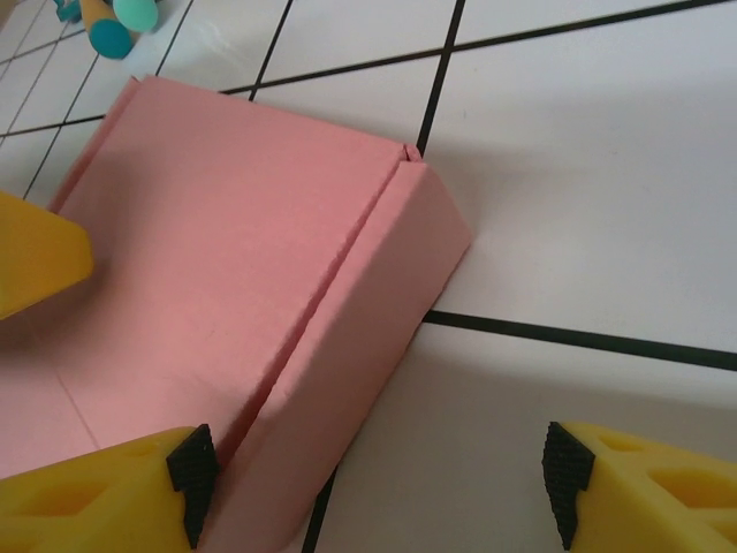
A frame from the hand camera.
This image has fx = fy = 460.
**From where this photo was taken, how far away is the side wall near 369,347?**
11.3 centimeters

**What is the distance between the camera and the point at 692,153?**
11.2 centimeters

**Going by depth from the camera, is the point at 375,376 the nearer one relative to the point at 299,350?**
no

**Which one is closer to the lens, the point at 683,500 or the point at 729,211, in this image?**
the point at 683,500

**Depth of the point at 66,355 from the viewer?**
14.0 centimeters

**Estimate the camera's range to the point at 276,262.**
11.0 centimeters

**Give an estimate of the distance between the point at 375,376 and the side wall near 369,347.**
1.3 centimeters

